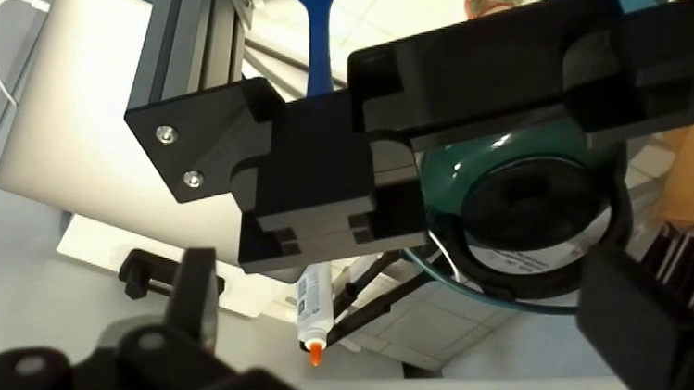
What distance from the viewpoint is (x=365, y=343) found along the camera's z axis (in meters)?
1.040

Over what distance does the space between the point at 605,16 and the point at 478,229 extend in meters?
0.386

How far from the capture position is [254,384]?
95mm

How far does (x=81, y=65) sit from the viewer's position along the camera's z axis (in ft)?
2.023

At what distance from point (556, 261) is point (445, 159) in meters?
0.150

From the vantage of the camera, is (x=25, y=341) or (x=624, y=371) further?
(x=25, y=341)

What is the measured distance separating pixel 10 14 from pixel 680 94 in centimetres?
54.9

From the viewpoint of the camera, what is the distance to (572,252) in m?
0.705

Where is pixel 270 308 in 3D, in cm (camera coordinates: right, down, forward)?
(-11.3, 16.4, 98.1)

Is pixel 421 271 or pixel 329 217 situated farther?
pixel 421 271

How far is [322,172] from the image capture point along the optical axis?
0.334 m

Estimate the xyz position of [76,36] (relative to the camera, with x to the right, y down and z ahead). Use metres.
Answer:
(-0.249, -0.146, 0.603)

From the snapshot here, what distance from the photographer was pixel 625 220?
25.69 inches

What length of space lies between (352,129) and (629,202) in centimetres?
40.2

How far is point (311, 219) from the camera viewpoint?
0.324 meters

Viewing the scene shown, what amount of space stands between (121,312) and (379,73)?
0.629 m

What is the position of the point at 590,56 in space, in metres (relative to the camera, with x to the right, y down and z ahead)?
(0.121, -0.070, 0.357)

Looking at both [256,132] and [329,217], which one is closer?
[329,217]

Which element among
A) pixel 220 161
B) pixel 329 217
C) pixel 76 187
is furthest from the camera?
pixel 76 187

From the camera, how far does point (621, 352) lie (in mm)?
148

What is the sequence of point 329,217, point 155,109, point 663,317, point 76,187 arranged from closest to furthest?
point 663,317
point 329,217
point 155,109
point 76,187

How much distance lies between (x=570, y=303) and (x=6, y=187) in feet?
1.876

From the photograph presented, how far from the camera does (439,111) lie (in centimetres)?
39.2
